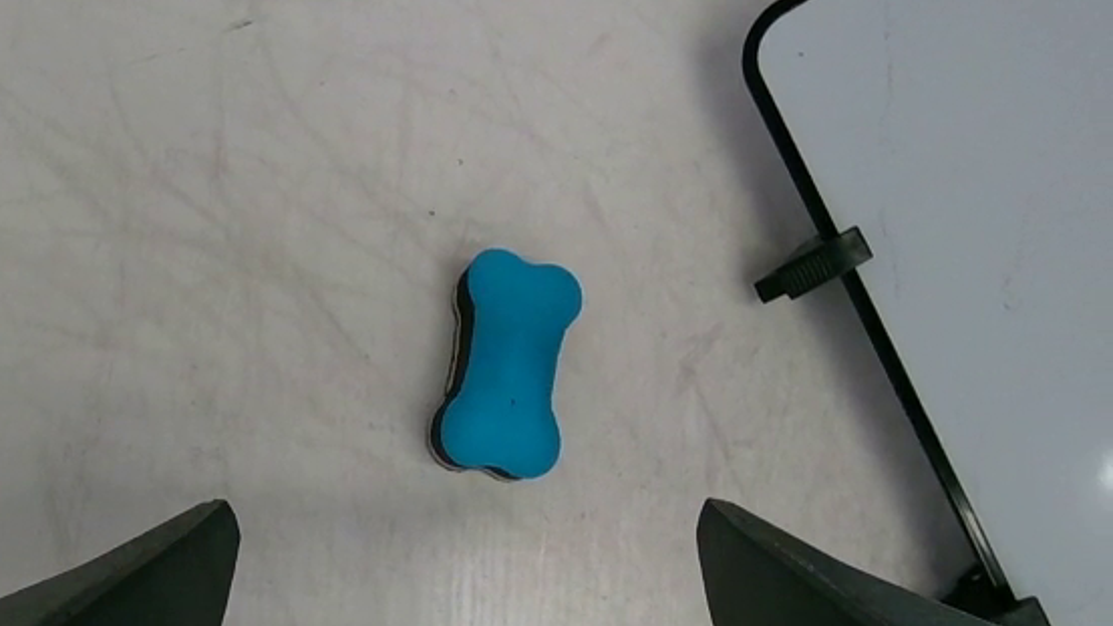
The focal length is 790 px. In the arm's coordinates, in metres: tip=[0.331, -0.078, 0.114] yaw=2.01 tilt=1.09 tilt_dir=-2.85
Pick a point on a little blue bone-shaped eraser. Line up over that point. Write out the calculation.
Little blue bone-shaped eraser: pixel (506, 367)
Going straight down, the gripper lands at: (378, 543)
Offset right in the image: about 0.036 m
Offset up in the image: about 0.055 m
Image right, in the arm's axes = (cos(yaw), sin(yaw)) = (cos(2.01), sin(2.01)) = (-0.425, 0.905)
Image up, in the arm's axes = (-sin(yaw), cos(yaw)) = (-0.905, -0.425)
Move = offset right * image right + offset up * image up = 0.036 * (-0.425, 0.905) + 0.055 * (-0.905, -0.425) = (-0.065, 0.009) m
Target = tip + move = (0.331, -0.078) + (-0.065, 0.009) = (0.266, -0.069) m
Length of the move = sqrt((-0.065)^2 + 0.009^2) = 0.066 m
Lined up already (within 0.02 m)? 0.066 >= 0.02, so no
